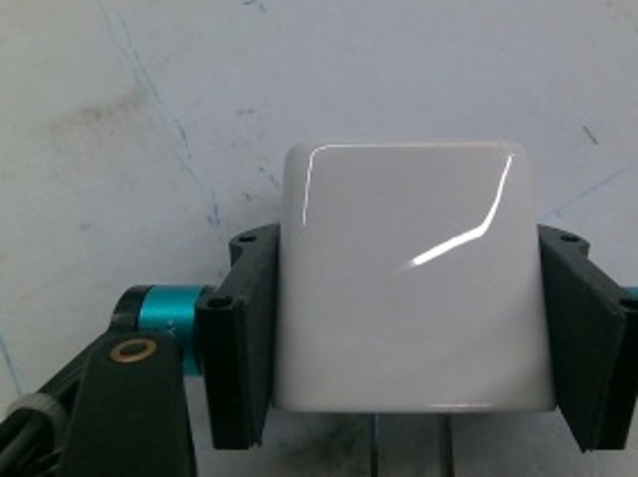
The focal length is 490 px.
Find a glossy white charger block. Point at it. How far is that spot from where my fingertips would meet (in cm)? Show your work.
Where the fingertips would meet: pixel (402, 290), depth ~ 11.4 cm
Glossy white charger block: pixel (410, 319), depth ~ 7.4 cm
Ahead = object depth - fingertip depth = 7.4 - 11.4 = -4.0 cm
Right of the fingertips ~ -0.2 cm
Down from the fingertips ~ 0.2 cm
Distance = sqrt(ahead**2 + right**2 + down**2) = sqrt((-4.0)**2 + (-0.2)**2 + 0.2**2) = 4.0 cm
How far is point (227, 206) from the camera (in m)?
0.119
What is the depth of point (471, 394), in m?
0.073
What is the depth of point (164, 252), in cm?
11.5
